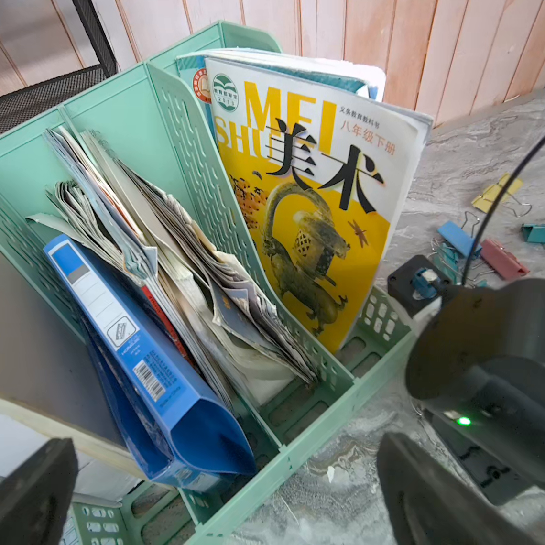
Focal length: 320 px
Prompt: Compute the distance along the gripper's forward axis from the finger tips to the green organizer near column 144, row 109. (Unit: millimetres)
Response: around 260 mm

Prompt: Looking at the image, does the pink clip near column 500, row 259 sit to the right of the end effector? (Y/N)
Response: Y

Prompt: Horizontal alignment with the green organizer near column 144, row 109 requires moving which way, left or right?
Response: left

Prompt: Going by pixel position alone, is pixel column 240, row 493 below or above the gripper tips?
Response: below

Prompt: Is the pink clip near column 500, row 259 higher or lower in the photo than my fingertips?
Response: higher

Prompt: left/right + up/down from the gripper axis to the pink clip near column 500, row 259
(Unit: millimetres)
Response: right: 324 mm, down: 78 mm

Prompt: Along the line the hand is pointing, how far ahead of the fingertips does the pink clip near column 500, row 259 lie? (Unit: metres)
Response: around 0.279 m

